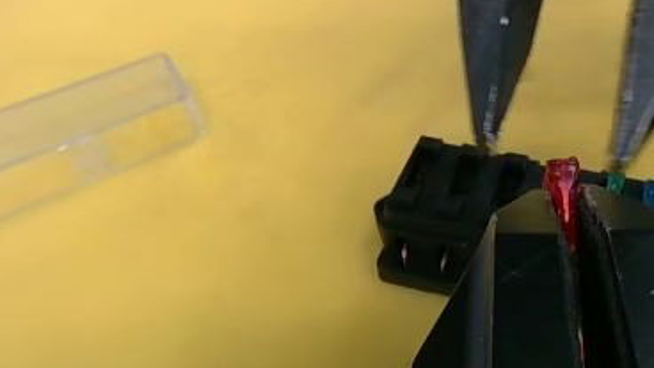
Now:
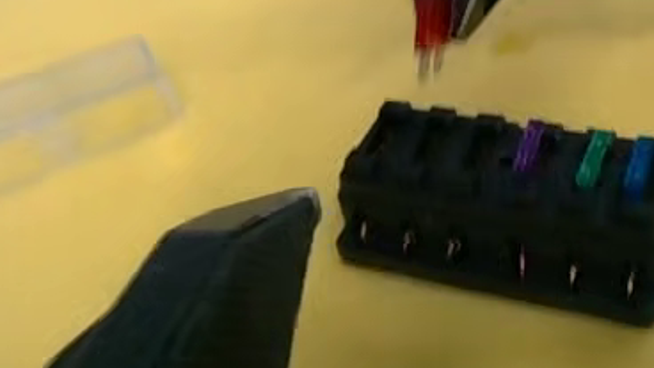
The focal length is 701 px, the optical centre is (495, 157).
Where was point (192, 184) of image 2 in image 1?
[228, 202]
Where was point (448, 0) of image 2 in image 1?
moved
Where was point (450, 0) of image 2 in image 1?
moved
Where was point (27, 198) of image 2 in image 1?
[66, 212]
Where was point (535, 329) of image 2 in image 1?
hidden
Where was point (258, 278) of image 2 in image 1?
on the gripper
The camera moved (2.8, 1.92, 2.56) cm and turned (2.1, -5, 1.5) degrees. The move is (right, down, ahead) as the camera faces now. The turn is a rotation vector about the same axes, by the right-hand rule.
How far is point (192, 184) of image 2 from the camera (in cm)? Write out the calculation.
Same point in image 1: (228, 202)
Lens distortion: small
Corrected for the turn = (228, 202) rotated by (-2.1, 5, -1.5) degrees = (297, 232)
Parallax in x = 297 - 192 = 105 px
Pixels from centre = 297 - 495 = -198 px
Depth = (focal length * move right - pixels from centre * move ahead) / parallax = (701 * 2.8 - (-198) * 2.56) / 105 = (1962.8 - (-506.88)) / 105 = 2469.68 / 105 = 23.5 cm
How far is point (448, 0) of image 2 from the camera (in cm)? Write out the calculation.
Same point in image 1: it moved, so can't triangulate
Depth ≈ 14.7 cm
